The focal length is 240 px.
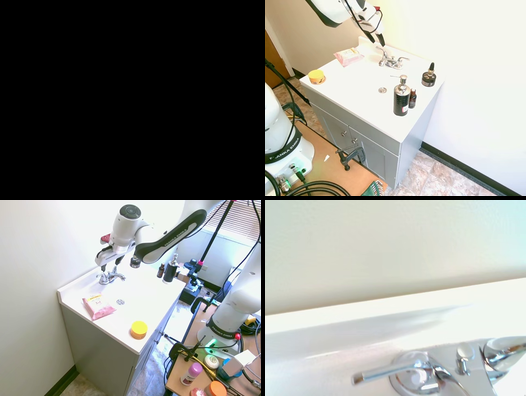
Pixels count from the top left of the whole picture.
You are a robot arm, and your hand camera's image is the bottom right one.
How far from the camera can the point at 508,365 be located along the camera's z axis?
23.9cm

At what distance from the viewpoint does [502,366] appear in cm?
23.8

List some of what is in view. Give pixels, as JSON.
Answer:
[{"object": "chrome lever", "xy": [387, 373]}]

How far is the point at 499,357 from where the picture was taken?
0.237 meters
